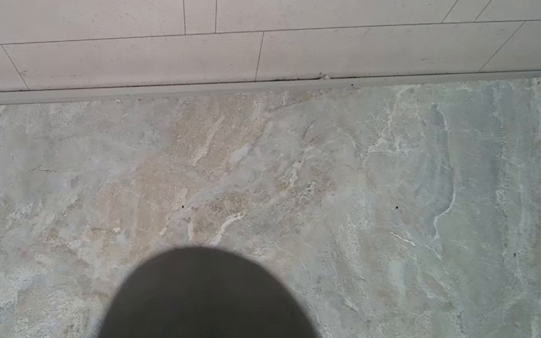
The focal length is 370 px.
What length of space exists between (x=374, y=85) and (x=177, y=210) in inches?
12.10

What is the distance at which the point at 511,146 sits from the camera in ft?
1.741

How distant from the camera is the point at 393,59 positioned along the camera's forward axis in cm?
54.1

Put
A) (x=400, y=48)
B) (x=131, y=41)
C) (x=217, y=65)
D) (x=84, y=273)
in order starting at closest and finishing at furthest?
(x=84, y=273) < (x=131, y=41) < (x=217, y=65) < (x=400, y=48)

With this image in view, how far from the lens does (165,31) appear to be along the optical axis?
1.386 feet

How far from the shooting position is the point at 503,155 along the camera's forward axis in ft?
1.717

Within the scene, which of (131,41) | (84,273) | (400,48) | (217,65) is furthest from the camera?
(400,48)

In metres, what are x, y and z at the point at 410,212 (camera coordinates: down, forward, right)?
(0.043, 0.475, 0.149)

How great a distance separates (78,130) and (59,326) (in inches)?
8.54

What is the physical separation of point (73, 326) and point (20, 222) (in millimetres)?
130

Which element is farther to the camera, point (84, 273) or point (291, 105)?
point (291, 105)

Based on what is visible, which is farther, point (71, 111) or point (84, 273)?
point (71, 111)

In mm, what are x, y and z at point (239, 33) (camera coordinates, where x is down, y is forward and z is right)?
(-158, 448, -42)

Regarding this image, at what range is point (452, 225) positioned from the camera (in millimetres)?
478

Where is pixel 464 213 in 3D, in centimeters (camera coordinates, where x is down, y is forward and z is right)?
(4.3, 48.6, 20.7)

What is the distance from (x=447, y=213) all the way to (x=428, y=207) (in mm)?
20

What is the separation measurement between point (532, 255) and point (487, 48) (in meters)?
0.242

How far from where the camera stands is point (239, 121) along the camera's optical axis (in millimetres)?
481

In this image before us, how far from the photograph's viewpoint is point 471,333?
1.436 ft

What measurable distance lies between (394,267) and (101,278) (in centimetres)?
31.7

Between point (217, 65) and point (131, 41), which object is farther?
point (217, 65)

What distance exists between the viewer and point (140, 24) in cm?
40.6

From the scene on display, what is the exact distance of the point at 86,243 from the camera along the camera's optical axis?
0.392m
